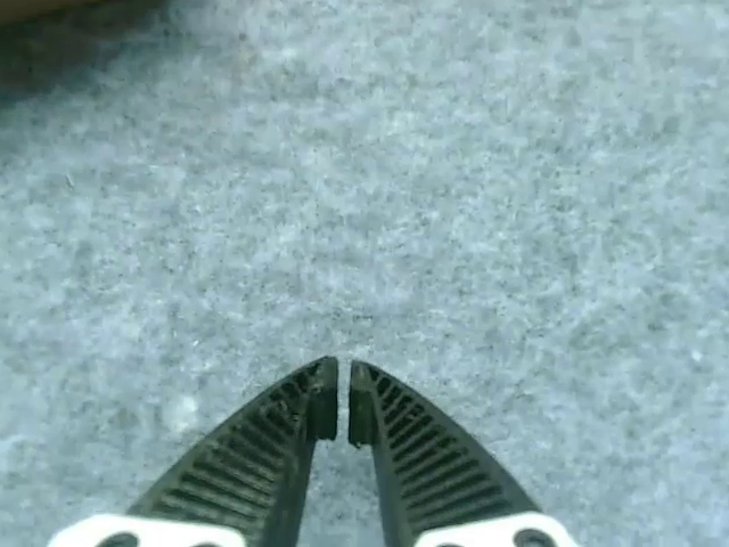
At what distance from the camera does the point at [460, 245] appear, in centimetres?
Close to 14.2 centimetres.
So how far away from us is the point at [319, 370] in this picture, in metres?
Roughly 0.116 metres.
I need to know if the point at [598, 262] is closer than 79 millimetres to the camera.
No.
